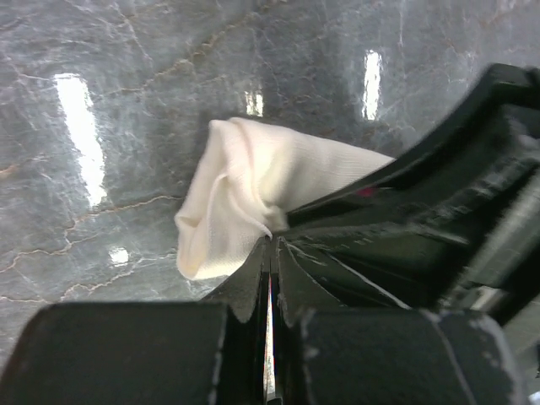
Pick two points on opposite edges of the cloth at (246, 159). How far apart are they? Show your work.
Actual size ≈ 5.2 cm
Edge pixels: (219, 121), (285, 214)
Size in the image = √((285 - 219)² + (214 - 121)²) = 114 px
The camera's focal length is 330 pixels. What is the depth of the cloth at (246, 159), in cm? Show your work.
Distance = focal length × actual size / size in the image = 330 × 5.2 / 114 = 15.1 cm
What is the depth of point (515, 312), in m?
0.099
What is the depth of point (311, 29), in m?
0.155
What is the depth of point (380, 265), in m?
0.126
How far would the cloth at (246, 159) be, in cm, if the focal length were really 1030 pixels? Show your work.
Distance = focal length × actual size / size in the image = 1030 × 5.2 / 114 = 47.0 cm
